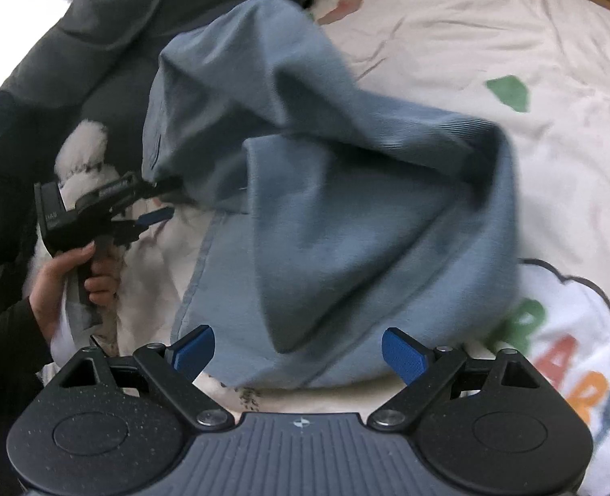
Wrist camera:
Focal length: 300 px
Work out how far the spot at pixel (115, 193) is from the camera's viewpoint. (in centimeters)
around 29.1 centimeters
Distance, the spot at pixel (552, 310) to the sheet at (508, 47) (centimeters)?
around 25.7 centimeters
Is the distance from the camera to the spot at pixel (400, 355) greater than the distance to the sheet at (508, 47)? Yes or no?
no
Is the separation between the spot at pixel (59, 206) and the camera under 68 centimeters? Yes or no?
yes
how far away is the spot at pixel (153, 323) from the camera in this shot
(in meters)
around 0.334 meters
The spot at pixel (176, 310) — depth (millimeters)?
around 315 millimeters
